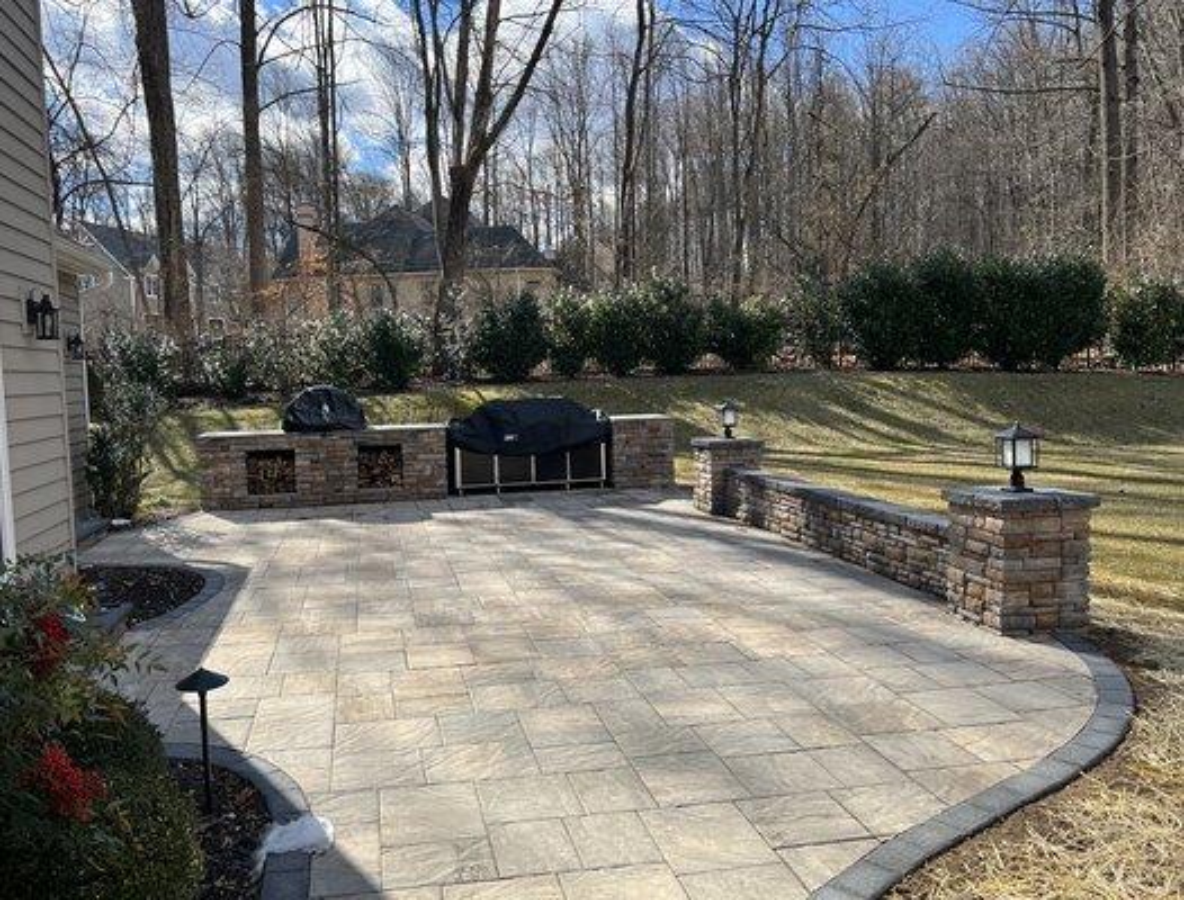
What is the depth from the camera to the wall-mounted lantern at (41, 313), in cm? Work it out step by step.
Edge pixels: (42, 293), (42, 340)
True size across the view: about 27.1 cm
Apparent size = 340 - 293 = 47 px
Focal length: about 960 px
Depth = focal length * true size / apparent size = 960 * 27.1 / 47 = 553.5 cm
